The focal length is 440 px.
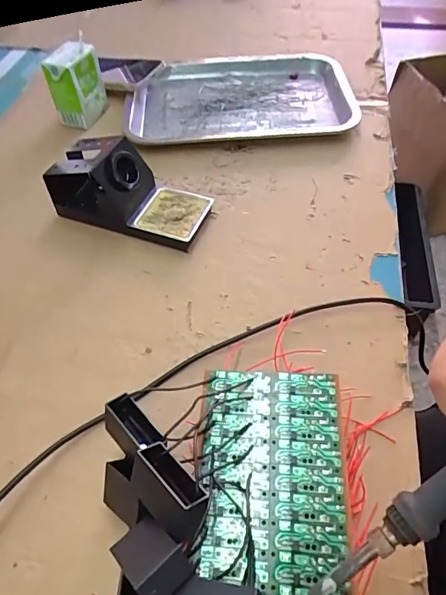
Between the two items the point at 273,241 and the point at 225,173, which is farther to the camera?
the point at 225,173

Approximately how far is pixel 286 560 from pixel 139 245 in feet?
1.053

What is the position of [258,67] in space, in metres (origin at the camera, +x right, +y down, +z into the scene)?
(0.054, -0.347, 0.667)

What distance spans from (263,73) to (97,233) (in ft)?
1.248

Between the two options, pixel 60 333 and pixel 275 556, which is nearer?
pixel 275 556

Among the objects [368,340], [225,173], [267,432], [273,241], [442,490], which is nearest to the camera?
[442,490]

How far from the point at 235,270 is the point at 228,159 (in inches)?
7.25

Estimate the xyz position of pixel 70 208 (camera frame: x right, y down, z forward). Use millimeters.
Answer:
(-165, -97, 479)

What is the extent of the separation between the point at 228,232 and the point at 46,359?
22.0cm

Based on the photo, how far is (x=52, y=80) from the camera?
1.830ft

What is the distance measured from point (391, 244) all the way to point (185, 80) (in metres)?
0.416

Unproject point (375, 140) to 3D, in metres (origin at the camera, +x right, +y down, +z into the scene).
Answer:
(0.195, -0.201, 0.567)

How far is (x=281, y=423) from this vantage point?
0.296 m

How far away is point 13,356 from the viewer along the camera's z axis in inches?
15.74

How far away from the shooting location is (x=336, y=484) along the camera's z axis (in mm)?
271

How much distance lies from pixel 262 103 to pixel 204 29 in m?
0.351

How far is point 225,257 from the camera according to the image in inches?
17.74

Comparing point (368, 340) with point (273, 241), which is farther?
point (273, 241)

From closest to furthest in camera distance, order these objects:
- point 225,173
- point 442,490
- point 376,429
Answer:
point 442,490, point 376,429, point 225,173

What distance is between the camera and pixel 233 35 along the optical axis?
768mm

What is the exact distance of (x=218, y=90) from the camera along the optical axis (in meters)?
0.634

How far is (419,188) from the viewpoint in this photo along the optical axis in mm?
1424

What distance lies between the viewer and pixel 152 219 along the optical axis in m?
0.467
